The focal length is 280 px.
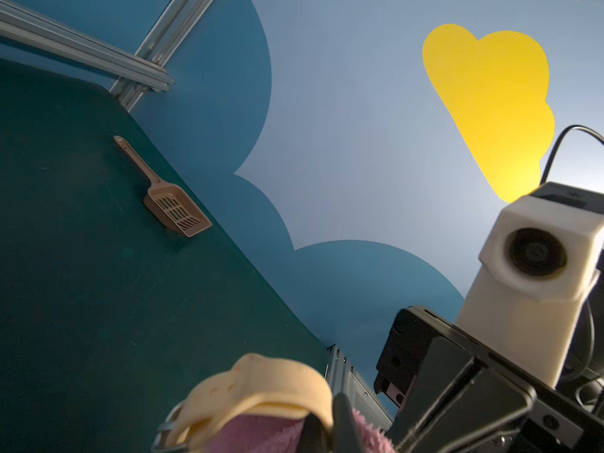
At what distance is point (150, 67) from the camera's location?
0.564 metres

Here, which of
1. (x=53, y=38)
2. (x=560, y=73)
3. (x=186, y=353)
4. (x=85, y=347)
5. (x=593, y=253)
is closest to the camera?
(x=593, y=253)

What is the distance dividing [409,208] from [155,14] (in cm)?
58.4

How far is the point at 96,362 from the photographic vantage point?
0.292m

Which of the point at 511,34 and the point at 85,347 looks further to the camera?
the point at 511,34

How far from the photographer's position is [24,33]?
393 mm

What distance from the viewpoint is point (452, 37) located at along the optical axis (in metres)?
0.477

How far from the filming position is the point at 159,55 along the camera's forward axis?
0.579 meters

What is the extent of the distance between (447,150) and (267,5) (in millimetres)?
417

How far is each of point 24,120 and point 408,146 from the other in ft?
1.909

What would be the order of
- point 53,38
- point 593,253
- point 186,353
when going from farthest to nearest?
point 53,38 → point 186,353 → point 593,253

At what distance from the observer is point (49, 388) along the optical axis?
0.836 feet

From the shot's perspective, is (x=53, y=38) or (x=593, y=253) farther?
(x=53, y=38)

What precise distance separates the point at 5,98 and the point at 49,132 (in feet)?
0.168

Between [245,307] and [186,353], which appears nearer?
[186,353]

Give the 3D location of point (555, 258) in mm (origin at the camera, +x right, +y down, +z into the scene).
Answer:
(103, 12, 101)

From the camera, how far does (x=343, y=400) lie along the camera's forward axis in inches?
3.46

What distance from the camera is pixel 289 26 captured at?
532 mm

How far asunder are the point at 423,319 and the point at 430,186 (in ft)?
1.484

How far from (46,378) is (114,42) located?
1.698 feet

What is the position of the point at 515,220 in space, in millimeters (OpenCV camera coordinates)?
(87, -2, 104)

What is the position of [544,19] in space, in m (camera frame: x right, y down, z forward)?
(0.406, -0.323, 0.443)

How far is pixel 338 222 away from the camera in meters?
0.596
